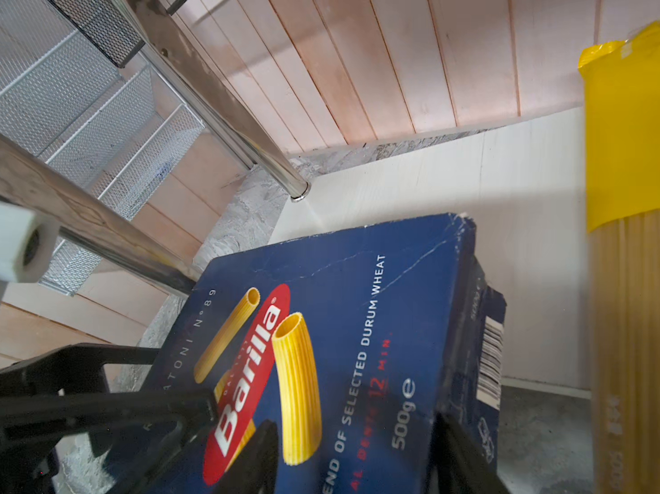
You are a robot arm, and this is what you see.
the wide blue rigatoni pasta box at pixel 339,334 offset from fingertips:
left: 0.1 inches, then up: 0.5 inches, then forward: 1.2 inches
